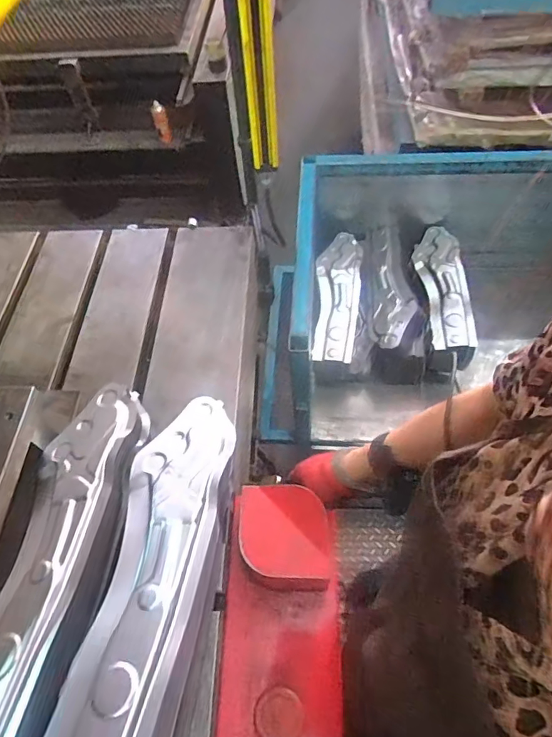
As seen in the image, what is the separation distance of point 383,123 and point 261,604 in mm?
2088

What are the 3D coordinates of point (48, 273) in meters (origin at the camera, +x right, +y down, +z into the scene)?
(-0.482, -0.201, 0.990)

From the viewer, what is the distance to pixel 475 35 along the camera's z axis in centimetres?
163.5

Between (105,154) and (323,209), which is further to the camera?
(105,154)

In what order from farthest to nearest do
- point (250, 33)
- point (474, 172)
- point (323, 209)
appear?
point (323, 209) → point (474, 172) → point (250, 33)

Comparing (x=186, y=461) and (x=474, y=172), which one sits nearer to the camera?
(x=186, y=461)

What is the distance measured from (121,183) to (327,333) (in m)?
1.880

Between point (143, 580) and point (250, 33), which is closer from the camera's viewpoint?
point (143, 580)

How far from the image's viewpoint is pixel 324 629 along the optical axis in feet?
2.047

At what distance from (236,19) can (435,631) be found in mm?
919

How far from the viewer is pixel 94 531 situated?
556 millimetres

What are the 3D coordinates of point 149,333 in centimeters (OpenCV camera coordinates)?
(-24.3, -6.8, 89.8)

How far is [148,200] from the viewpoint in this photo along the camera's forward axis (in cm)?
264.9

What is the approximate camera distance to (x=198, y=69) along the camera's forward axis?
1.984 metres

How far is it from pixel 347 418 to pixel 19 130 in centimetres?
220.3

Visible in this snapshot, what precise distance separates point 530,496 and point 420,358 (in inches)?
37.06

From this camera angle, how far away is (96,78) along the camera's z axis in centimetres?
215.9

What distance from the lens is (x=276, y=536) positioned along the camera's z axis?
0.612 meters

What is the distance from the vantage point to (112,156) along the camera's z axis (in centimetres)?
235.9

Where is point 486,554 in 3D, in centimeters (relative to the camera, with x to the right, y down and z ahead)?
(12.2, 10.8, 27.1)

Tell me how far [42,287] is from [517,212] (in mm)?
1233

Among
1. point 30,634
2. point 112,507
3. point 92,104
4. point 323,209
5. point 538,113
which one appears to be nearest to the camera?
point 30,634

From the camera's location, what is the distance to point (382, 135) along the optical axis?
2.126 meters
